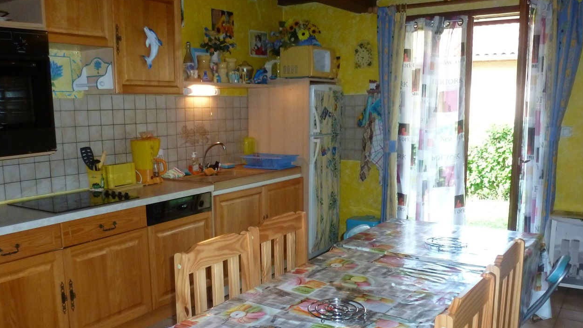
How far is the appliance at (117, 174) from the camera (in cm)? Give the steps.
Edge pixels: (104, 178), (135, 171)
True size ≈ 23.5 cm
Apparent size = √((135 - 104)² + (178 - 171)²) = 32 px
Focal length ≈ 520 px
Depth = focal length · true size / apparent size = 520 · 23.5 / 32 = 381.9 cm
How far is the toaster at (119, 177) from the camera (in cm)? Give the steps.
Edge pixels: (104, 177), (135, 171)
True size ≈ 23.6 cm
Apparent size = √((135 - 104)² + (177 - 171)²) = 32 px
Depth = focal length · true size / apparent size = 520 · 23.6 / 32 = 383.5 cm
